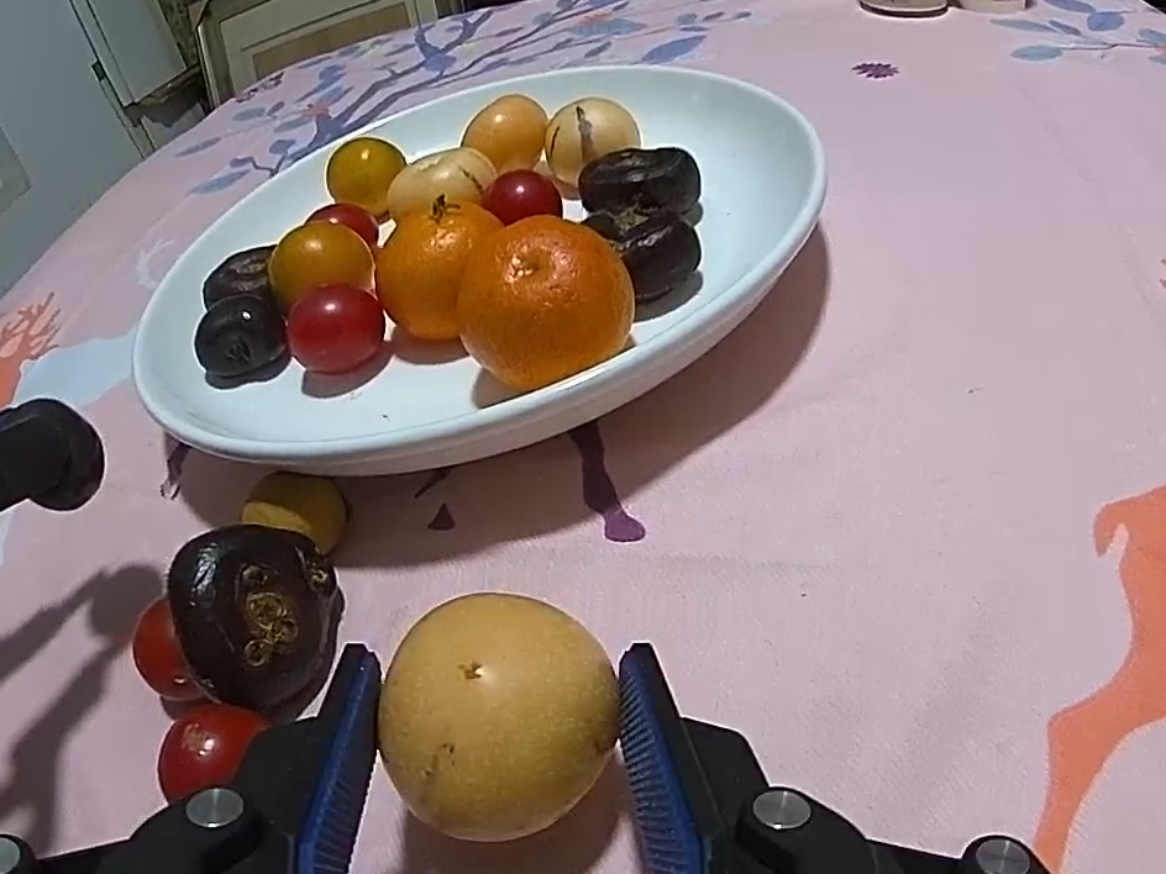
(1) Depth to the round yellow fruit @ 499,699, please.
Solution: around 10.5cm
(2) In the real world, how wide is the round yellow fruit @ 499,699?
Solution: around 3.6cm
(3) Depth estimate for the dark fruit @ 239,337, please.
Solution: around 24.8cm
